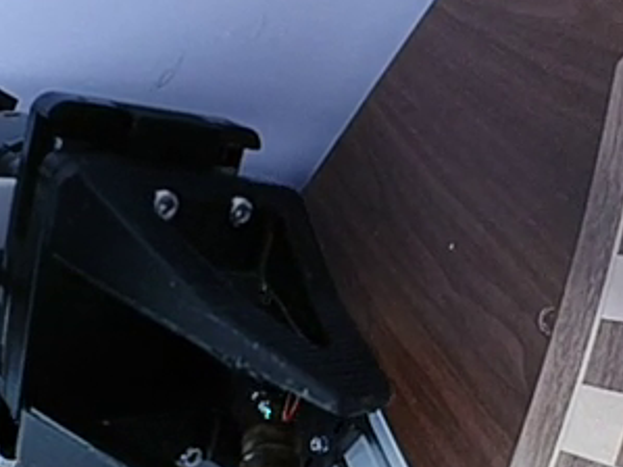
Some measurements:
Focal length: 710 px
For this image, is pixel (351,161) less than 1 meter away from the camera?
Yes
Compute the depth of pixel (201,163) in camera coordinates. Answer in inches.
Estimated at 7.2 inches.
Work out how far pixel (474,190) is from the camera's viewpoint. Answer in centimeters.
Depth: 44.1 centimeters.
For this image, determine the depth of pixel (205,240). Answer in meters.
Approximately 0.165 meters.
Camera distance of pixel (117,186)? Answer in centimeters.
It's about 14.4 centimeters away.
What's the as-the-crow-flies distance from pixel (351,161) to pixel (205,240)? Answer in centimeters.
Best guess: 41.8 centimeters.
